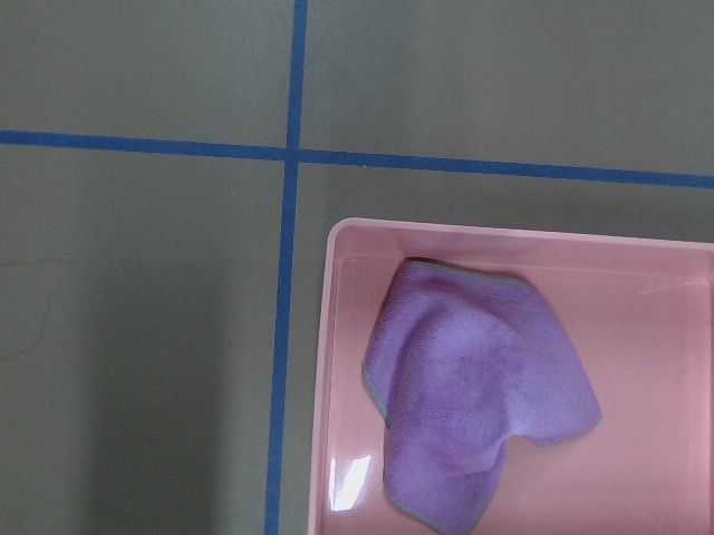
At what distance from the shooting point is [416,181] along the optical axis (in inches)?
15.70

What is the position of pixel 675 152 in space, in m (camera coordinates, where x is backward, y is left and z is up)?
(-0.418, -0.257, 0.092)

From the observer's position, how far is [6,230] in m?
0.369

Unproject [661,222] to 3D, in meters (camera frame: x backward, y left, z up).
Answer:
(-0.413, -0.243, 0.035)

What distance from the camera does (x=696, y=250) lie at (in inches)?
12.35

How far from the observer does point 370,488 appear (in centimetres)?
37.5

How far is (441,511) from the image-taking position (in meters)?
0.360

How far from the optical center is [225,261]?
381 millimetres

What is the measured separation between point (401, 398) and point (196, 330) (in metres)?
0.154

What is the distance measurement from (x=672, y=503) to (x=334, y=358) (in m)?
0.280

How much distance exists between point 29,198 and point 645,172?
1.548ft

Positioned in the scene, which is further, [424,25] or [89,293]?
[424,25]

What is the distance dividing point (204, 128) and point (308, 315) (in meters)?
0.161

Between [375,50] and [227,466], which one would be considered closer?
[227,466]

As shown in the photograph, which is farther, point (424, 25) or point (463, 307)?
point (424, 25)

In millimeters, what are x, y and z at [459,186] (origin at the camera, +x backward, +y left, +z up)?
(-401, -78, 62)

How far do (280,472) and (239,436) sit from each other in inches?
1.56

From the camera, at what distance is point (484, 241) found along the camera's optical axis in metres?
0.322

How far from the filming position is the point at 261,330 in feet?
1.245

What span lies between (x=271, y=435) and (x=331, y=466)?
0.049 m

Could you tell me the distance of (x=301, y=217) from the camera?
389 mm
